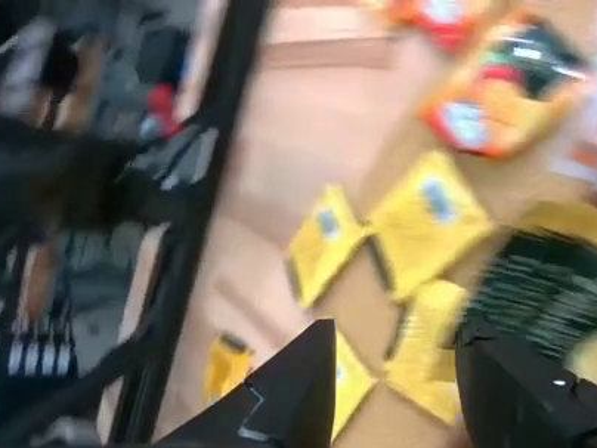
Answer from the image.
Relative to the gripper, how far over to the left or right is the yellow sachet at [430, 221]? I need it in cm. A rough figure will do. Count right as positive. +3
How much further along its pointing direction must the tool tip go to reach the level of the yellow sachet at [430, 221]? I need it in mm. 159
